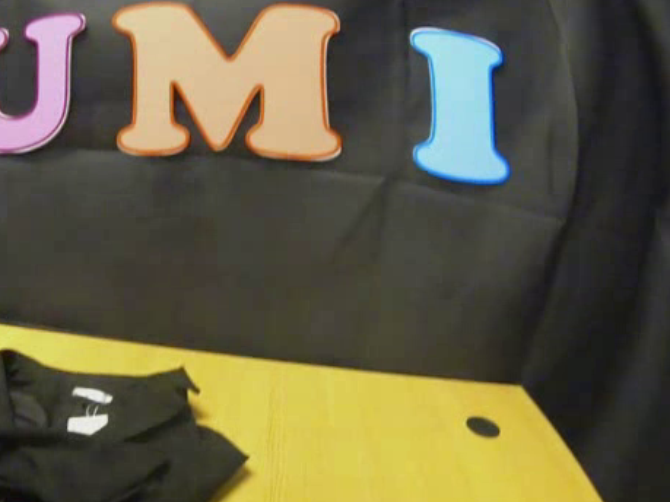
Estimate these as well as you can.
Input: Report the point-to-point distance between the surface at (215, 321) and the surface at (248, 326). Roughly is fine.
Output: roughly 58 mm
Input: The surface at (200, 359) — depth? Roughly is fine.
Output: It's 659 mm away.
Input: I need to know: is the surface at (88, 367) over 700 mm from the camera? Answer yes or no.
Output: No
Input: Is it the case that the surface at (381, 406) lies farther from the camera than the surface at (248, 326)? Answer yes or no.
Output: No
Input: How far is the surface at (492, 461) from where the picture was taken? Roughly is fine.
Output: Approximately 538 mm.
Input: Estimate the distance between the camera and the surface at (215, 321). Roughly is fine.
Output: I'd say 783 mm.
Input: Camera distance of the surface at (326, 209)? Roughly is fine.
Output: Maybe 779 mm.
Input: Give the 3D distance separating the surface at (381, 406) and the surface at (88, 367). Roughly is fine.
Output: About 409 mm.
